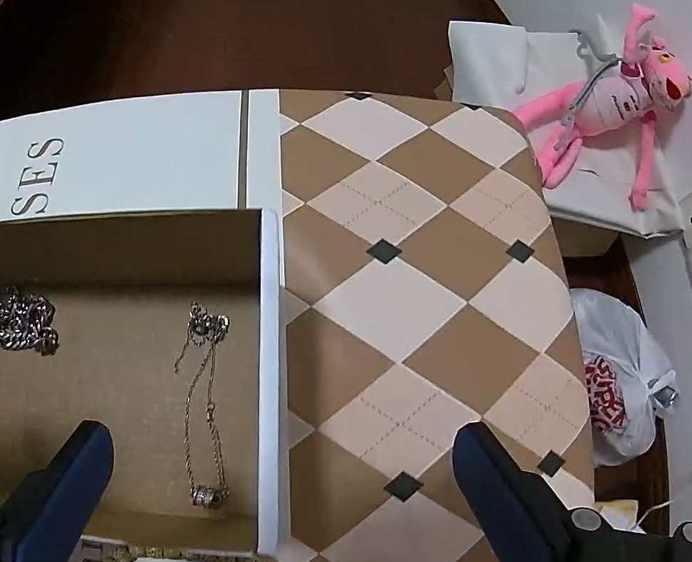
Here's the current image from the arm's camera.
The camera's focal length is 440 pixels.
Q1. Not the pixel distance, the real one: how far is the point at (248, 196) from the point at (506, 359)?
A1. 16.8 cm.

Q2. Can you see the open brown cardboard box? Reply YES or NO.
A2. YES.

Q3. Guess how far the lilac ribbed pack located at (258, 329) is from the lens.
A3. Lilac ribbed pack not found.

